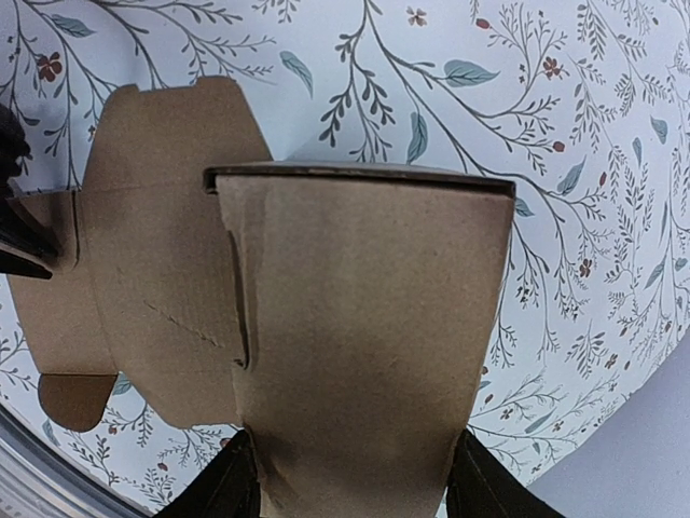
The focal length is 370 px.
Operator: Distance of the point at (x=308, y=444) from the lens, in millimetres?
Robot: About 82 millimetres.
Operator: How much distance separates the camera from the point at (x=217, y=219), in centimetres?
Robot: About 16.2 centimetres.
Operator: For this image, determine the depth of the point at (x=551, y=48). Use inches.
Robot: About 6.5 inches.
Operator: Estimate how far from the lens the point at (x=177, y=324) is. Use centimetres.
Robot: About 17.3 centimetres.
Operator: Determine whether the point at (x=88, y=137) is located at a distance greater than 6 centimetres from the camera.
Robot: Yes.
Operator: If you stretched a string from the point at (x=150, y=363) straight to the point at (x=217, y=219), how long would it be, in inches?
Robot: About 3.6 inches.
